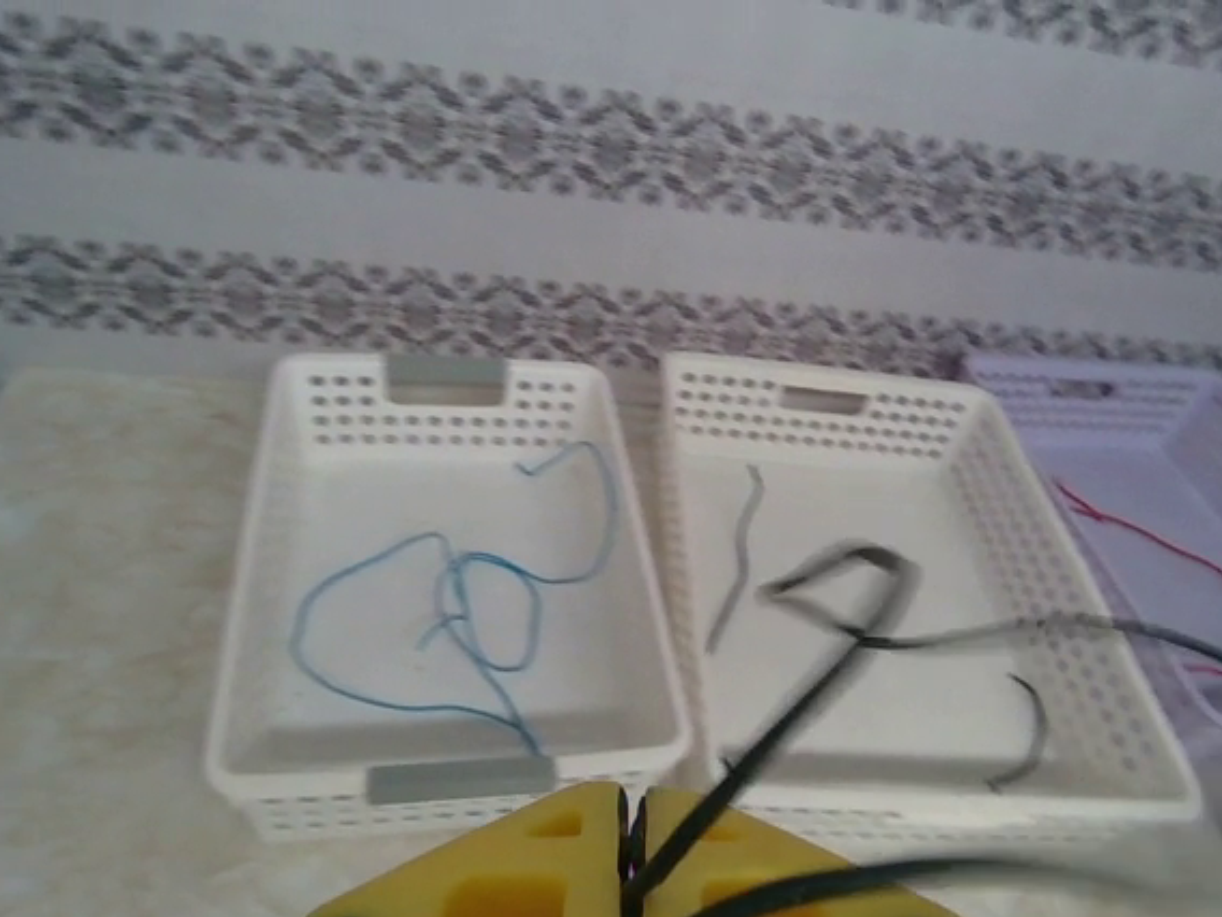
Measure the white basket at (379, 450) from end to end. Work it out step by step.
Actual span: about 20.9 cm
Endpoints: (231, 597), (659, 597)
Span in the image = 659 - 231 = 428 px
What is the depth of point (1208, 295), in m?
0.672
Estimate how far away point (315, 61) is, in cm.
48.1
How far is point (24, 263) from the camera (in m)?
0.546
